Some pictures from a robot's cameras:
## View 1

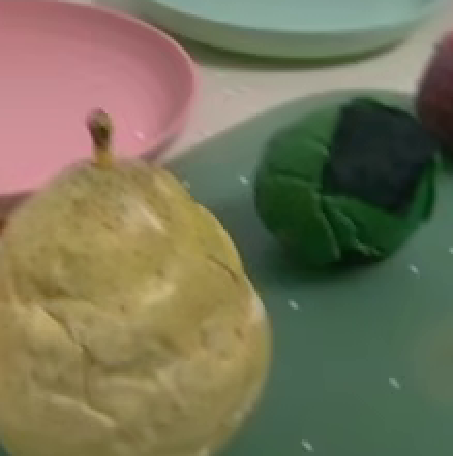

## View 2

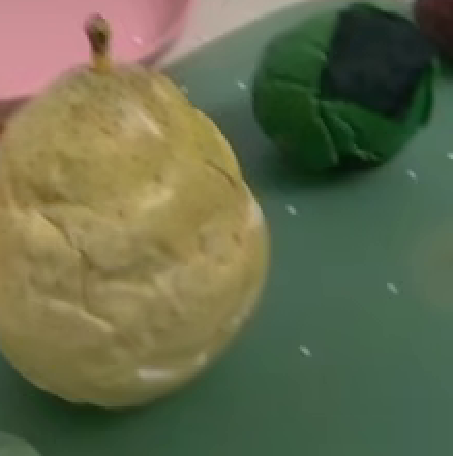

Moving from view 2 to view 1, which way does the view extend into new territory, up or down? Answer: up
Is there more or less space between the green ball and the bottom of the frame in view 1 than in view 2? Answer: less
